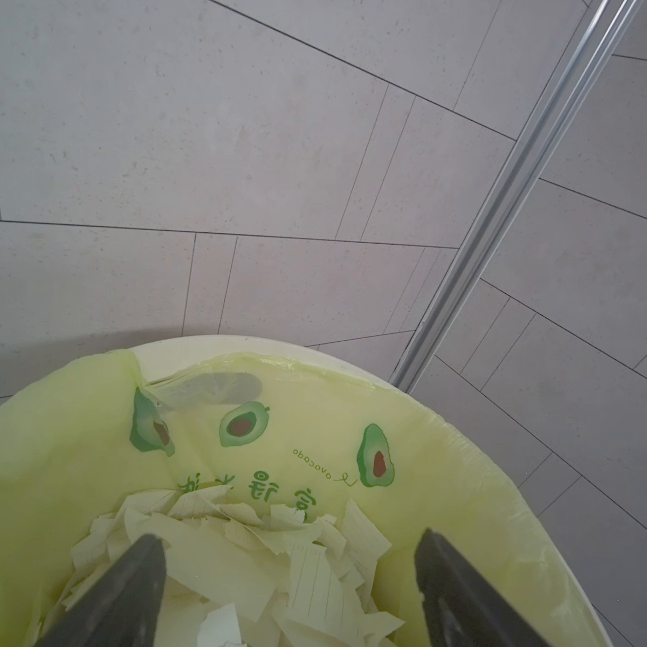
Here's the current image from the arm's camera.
The bag @ (x=309, y=436), relative to the gripper: left side or right side?
For the bag @ (x=309, y=436), it's right.
How far must I push the gripper forward so the fingertips line up with the bag @ (x=309, y=436)?
It's 14.4 cm.
